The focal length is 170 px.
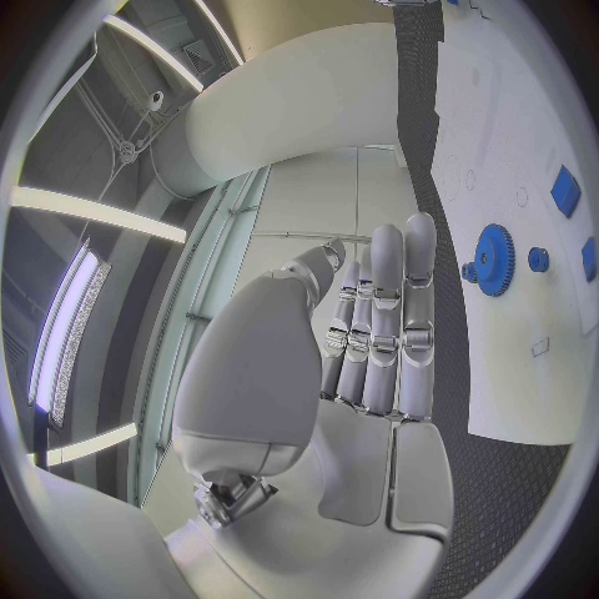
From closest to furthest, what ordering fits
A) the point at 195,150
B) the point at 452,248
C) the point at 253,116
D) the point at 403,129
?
the point at 452,248, the point at 403,129, the point at 253,116, the point at 195,150

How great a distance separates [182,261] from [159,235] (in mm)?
532

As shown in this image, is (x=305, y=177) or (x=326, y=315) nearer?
(x=326, y=315)

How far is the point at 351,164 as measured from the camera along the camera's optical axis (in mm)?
1322

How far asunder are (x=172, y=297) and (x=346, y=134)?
1938 millimetres

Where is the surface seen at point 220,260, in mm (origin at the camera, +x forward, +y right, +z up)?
(1784, -932, 377)

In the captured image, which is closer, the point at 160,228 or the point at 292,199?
the point at 160,228

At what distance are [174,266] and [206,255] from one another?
44.2 centimetres

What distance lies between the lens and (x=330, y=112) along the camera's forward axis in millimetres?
751

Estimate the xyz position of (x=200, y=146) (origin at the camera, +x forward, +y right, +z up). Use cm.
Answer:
(103.0, -83.9, 102.2)

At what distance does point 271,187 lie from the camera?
1.560 metres

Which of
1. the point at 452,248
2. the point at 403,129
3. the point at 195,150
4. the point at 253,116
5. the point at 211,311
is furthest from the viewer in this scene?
the point at 211,311

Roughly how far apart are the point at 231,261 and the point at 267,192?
69.1 cm

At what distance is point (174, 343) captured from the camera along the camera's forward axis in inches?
60.67

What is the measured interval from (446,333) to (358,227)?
102.1cm

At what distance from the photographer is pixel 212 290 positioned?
66.80 inches

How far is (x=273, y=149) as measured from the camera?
103.3cm

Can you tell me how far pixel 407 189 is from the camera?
1.093m

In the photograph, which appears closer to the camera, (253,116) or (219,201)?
(253,116)

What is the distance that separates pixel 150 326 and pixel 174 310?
29.7cm

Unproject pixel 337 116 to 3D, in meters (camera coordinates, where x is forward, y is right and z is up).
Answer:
(0.760, 0.207, 0.867)

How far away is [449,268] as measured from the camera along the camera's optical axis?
231 mm

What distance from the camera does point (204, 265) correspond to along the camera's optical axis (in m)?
1.791
